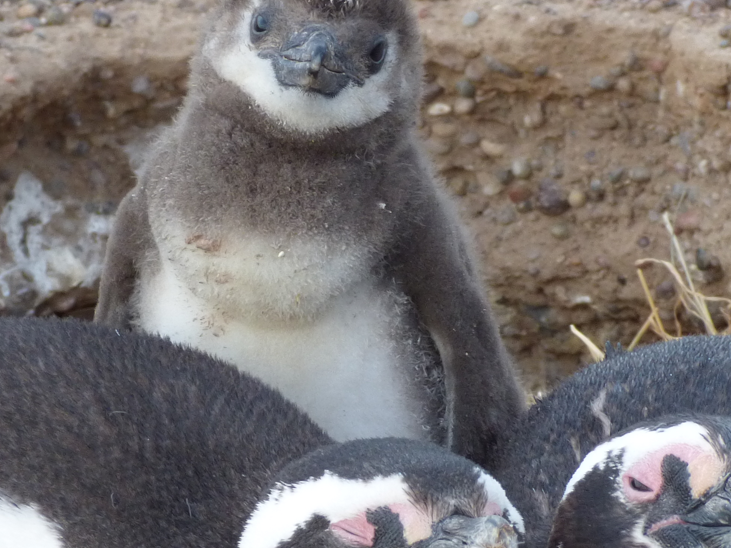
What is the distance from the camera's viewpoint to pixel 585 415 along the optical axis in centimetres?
718

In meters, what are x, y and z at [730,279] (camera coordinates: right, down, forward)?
(1.05, 0.02, 11.56)

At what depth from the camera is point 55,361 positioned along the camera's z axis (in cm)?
702

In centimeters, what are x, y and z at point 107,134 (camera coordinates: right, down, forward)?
(-77, -42, 1198)

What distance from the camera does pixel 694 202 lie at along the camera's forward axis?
1184 centimetres

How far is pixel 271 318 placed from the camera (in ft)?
27.1

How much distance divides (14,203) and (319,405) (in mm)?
3582

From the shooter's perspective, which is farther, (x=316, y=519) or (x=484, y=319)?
(x=484, y=319)

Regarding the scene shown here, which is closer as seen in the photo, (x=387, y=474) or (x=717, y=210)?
(x=387, y=474)

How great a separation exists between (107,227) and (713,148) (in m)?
1.90

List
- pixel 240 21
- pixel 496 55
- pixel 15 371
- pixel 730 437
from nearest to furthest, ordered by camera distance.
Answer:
1. pixel 730 437
2. pixel 15 371
3. pixel 240 21
4. pixel 496 55

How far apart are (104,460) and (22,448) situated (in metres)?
0.15

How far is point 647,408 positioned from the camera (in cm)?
703

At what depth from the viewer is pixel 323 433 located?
719cm

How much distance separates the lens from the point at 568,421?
725cm

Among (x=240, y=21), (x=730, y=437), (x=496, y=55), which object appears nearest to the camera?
(x=730, y=437)

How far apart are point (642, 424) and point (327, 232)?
1.99 metres

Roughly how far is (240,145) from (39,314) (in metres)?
4.22

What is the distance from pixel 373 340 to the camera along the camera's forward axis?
8.46m

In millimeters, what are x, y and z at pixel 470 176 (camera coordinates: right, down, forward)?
(321, -299, 12317)

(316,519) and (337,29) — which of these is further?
(337,29)

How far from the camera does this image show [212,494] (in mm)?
6662

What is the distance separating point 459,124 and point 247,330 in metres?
3.73
